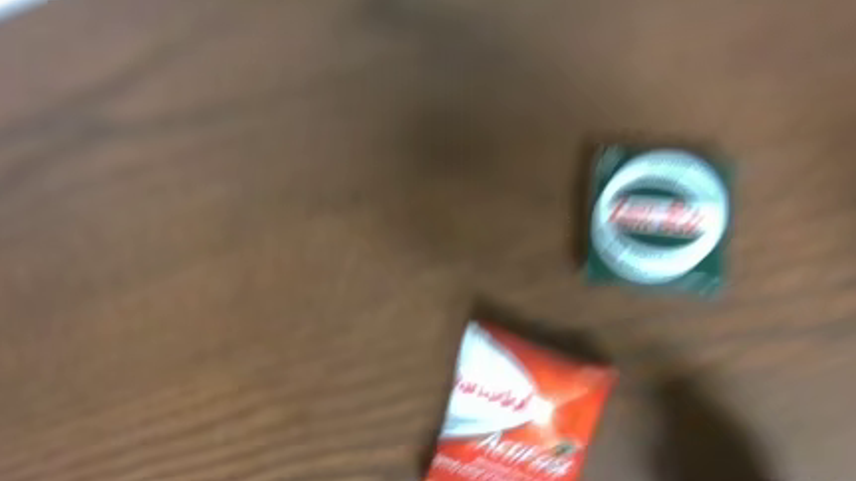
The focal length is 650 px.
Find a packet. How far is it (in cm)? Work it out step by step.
Position in the image: (529, 394)
Edges: (448, 413), (583, 461)
Apparent size = √((583 - 448)² + (461 - 413)²) = 143 px
Real size ≈ 6.2 cm
Distance from the camera = focal length · real size / apparent size = 650 · 6.2 / 143 = 28.2 cm
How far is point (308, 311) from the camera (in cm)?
34.9
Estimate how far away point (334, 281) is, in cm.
34.9
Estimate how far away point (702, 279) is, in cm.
29.8
